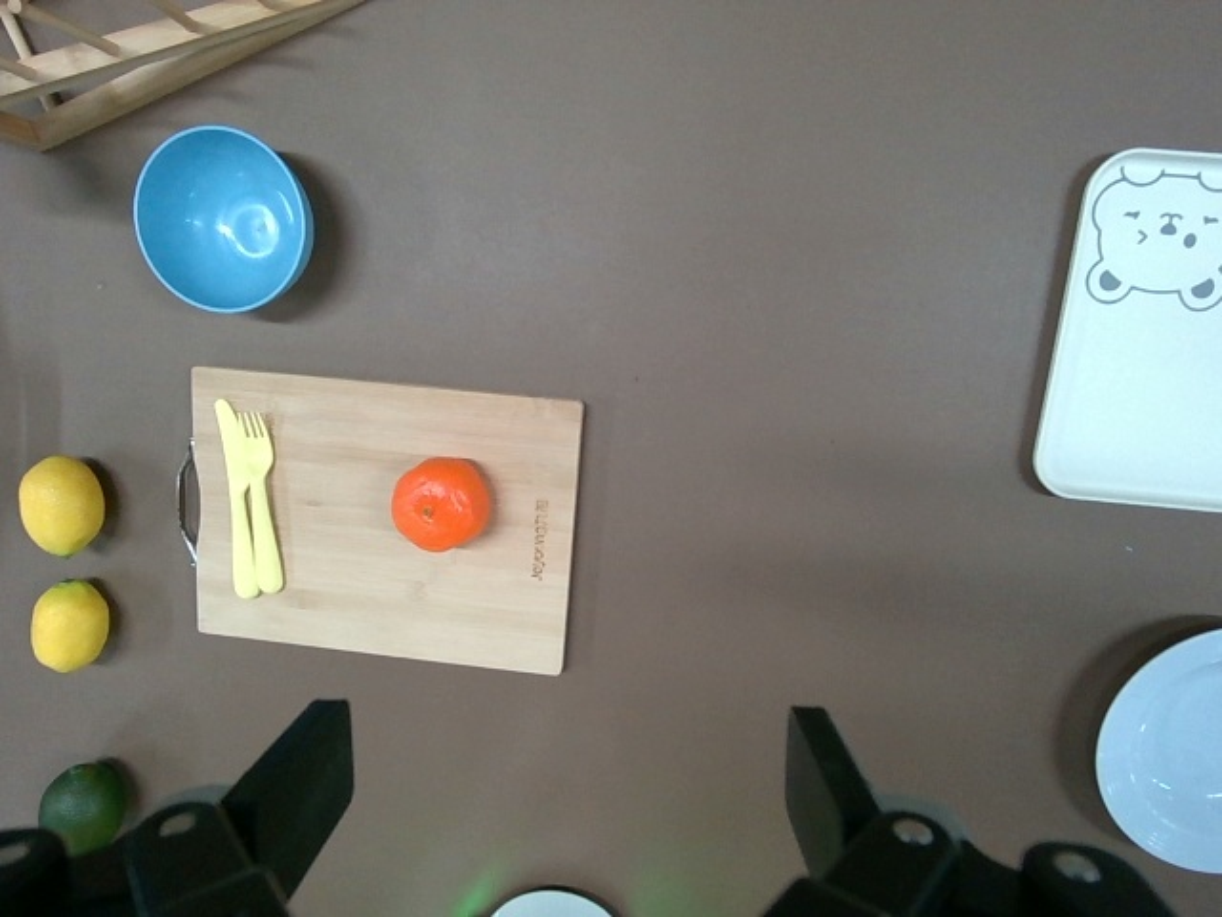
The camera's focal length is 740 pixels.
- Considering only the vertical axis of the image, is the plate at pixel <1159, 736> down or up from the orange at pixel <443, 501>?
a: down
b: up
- a
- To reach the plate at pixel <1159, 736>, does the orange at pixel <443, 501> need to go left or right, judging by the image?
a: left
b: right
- b
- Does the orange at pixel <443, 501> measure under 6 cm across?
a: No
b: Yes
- a
